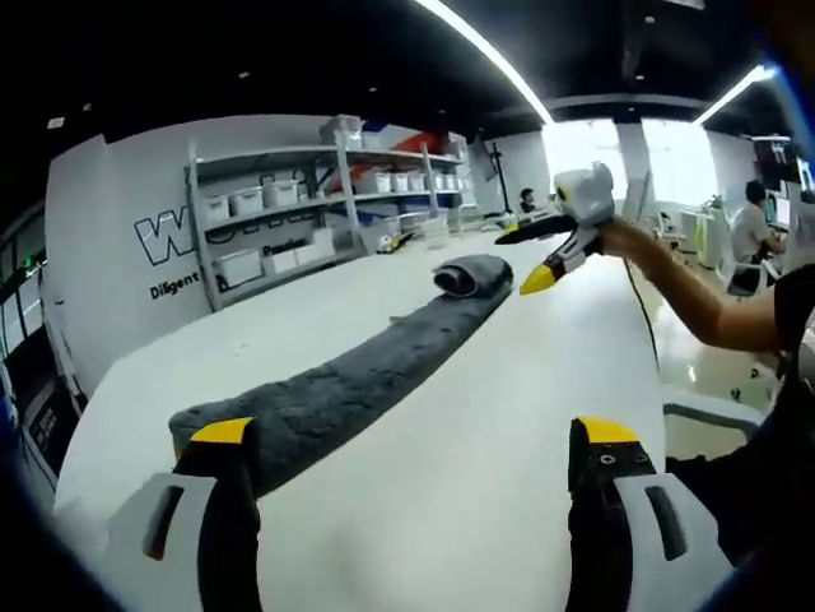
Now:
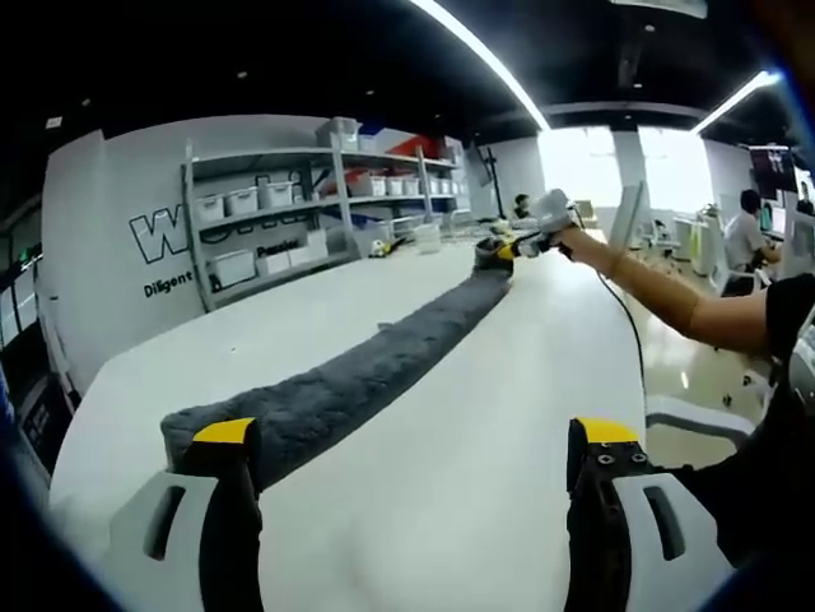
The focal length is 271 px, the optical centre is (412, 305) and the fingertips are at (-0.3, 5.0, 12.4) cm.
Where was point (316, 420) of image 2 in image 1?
[332, 414]
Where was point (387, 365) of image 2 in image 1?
[404, 357]
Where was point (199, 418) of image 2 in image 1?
[209, 416]
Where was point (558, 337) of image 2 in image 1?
[570, 330]
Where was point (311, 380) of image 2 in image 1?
[325, 374]
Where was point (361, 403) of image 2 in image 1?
[377, 396]
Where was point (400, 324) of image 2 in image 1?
[413, 317]
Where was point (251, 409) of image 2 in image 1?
[264, 405]
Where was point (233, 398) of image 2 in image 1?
[245, 394]
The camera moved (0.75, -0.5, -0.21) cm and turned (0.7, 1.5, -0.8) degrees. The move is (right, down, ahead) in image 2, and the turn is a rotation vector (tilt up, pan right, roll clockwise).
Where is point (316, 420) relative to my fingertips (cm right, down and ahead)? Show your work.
Match in image 1: (332, 414)
Lens distortion: too large to triangulate
Estimated depth ≈ 19.8 cm
Right of the camera ≈ -7.9 cm
Down from the camera ≈ 9.4 cm
Offset = (right, down, depth) - fingertips = (-7.9, 9.4, 19.8) - (-0.3, 5.0, 12.4) = (-7.6, 4.4, 7.4) cm
Is that point where the fingertips would close? no
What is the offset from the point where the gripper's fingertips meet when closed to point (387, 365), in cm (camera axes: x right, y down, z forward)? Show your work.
Match in image 1: (404, 357)
Lens distortion: small
Without the rotation = (404, 357) rotated by (-0.7, -1.5, 0.8) degrees = (396, 360)
Disparity in x = 396 - 387 = 9 px, too small to triangulate
Estimated depth ≈ 27.0 cm
Right of the camera = (x - centre x) · depth / focal length = (387 - 412) · 27.0 / 271 = -2.5 cm
Down from the camera = (y - centre y) · depth / focal length = (365 - 305) · 27.0 / 271 = 6.0 cm
Offset = (right, down, depth) - fingertips = (-2.5, 6.0, 27.0) - (-0.3, 5.0, 12.4) = (-2.2, 1.0, 14.6) cm
Is that point where the fingertips would close? no
